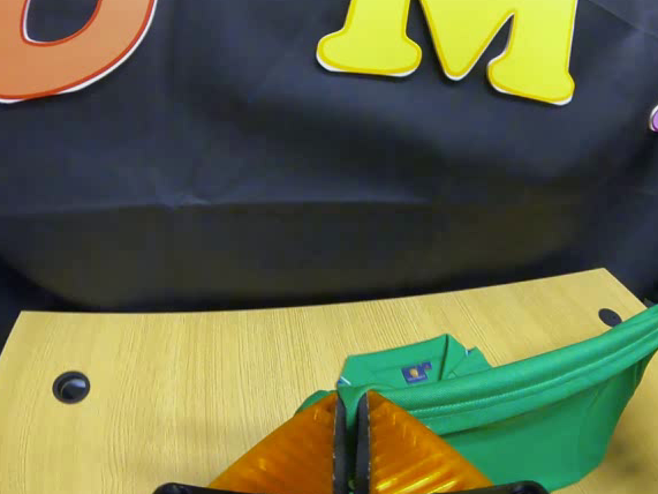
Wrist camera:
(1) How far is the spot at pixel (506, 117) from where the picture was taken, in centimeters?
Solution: 39.2 cm
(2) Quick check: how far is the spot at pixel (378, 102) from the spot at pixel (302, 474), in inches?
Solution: 14.8 in
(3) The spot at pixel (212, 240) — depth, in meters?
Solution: 0.425 m
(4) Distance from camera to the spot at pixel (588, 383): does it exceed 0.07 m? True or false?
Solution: true
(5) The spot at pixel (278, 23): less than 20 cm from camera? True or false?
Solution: false
